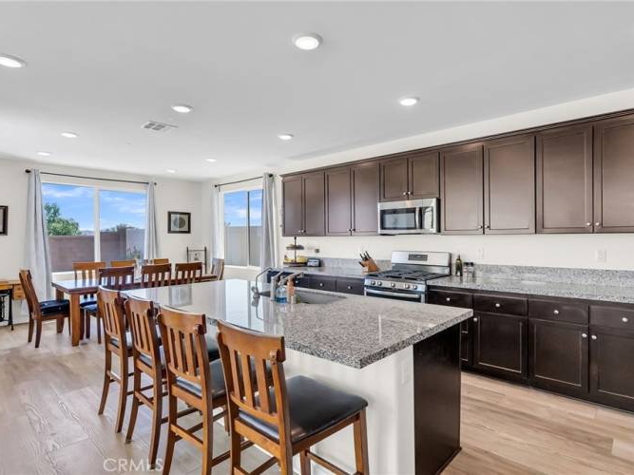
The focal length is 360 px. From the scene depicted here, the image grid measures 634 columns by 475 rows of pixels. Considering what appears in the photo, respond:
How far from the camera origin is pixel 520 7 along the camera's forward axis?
6.18 ft

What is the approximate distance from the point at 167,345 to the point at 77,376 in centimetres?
243

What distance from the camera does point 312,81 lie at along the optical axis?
9.25ft

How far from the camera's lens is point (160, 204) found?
7449 mm

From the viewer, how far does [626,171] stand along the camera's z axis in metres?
2.80

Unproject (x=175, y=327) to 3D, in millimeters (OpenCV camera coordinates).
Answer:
(-677, 431, 1773)

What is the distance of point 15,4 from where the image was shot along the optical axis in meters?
1.92

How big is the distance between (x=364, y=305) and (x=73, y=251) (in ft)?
20.3

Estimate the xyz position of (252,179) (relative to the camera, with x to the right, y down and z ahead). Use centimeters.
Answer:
(-119, -109, 682)

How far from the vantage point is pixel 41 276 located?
5.87m

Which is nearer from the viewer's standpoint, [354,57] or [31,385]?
[354,57]

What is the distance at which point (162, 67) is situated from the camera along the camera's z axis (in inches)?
103

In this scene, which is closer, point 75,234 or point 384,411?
point 384,411

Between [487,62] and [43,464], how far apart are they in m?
3.84

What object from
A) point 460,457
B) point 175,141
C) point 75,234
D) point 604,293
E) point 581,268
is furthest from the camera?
point 75,234

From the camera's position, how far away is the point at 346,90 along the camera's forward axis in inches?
118

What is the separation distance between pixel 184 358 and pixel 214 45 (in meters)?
1.87

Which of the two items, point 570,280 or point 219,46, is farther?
point 570,280

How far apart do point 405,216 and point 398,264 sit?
0.64 m

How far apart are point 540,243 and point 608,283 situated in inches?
25.1

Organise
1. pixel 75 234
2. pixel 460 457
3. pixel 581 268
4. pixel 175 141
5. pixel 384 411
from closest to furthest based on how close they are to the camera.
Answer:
pixel 384 411, pixel 460 457, pixel 581 268, pixel 175 141, pixel 75 234

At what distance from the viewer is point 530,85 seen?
285cm

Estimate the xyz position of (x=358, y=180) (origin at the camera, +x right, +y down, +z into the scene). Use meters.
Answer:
(0.55, -0.75, 4.74)
